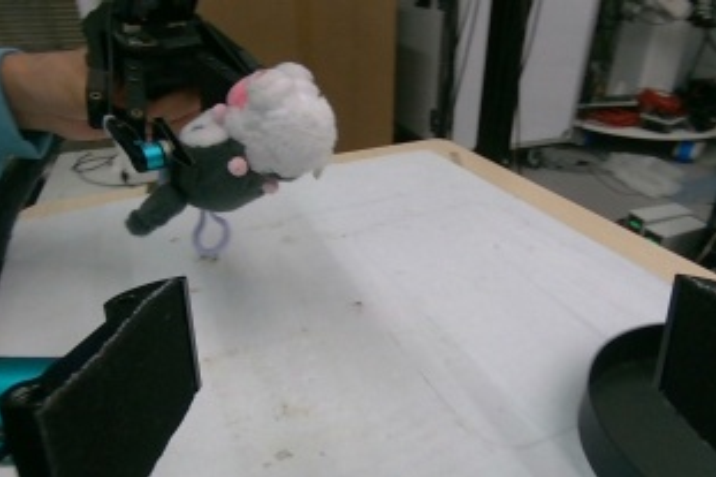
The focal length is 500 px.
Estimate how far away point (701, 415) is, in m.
0.08
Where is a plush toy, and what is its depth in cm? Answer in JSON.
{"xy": [259, 141], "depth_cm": 24.5}
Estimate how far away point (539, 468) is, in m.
0.26
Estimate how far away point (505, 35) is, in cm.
131.6
